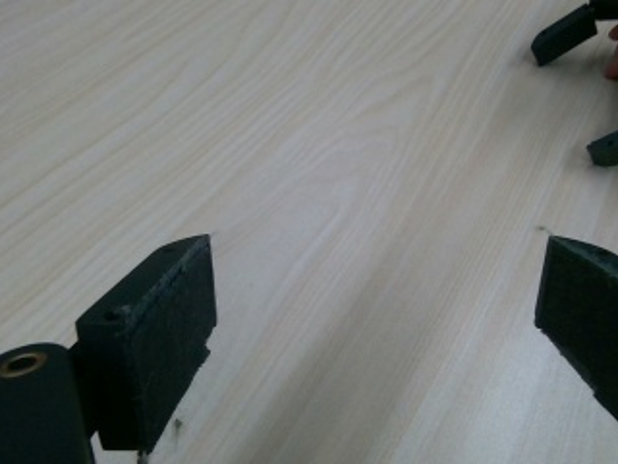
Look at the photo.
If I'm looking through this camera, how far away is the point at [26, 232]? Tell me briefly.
21.3 cm from the camera.

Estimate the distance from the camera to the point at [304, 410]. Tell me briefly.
Looks like 17.3 cm.

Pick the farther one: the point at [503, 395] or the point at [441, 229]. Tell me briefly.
That's the point at [441, 229].

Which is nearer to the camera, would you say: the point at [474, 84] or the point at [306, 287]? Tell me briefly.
The closer one is the point at [306, 287].

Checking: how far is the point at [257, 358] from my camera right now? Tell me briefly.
It's roughly 18.4 cm from the lens.

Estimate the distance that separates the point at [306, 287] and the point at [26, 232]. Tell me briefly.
Approximately 14.0 cm.

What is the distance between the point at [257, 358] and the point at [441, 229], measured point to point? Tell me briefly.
Roughly 11.4 cm in a straight line.

